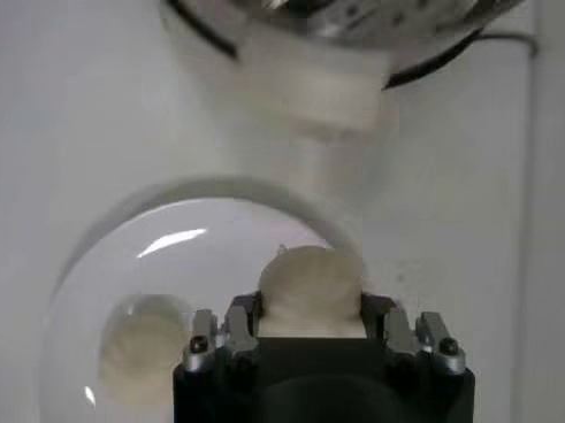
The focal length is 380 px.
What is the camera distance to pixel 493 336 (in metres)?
0.442

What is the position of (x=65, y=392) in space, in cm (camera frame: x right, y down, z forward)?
(-21.2, 17.6, 36.9)

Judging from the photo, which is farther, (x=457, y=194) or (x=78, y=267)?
(x=457, y=194)

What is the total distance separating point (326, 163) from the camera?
0.425m

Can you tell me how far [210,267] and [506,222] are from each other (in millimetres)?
359

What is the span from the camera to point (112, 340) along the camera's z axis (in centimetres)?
36.0

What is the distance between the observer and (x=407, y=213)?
1.431 ft

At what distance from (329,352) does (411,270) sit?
1.019 ft

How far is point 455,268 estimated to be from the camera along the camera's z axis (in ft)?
1.447

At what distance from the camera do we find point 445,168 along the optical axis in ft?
1.461

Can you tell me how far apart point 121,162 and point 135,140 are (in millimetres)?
27

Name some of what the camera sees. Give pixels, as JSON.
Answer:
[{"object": "bun", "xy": [310, 284]}]

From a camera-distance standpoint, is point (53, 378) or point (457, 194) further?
point (457, 194)

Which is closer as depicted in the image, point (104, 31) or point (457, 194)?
point (104, 31)

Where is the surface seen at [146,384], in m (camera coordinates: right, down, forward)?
(-0.125, 0.160, 0.349)

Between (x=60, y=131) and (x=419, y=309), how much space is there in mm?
434

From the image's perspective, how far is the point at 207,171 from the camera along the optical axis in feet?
1.332

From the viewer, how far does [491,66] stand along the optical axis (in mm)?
461
